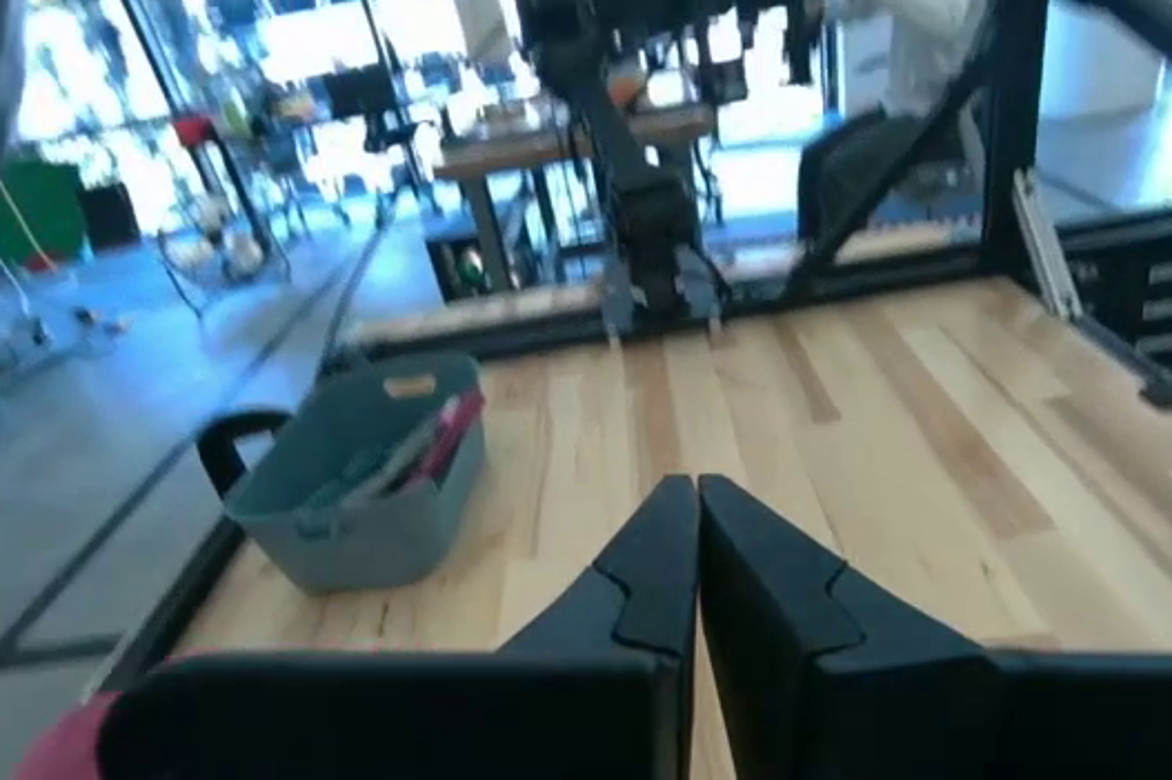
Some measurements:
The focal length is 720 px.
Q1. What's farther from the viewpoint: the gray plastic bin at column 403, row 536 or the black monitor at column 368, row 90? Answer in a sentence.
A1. My answer is the black monitor.

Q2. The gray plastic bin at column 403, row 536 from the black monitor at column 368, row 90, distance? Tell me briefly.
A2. Approximately 3883 millimetres.

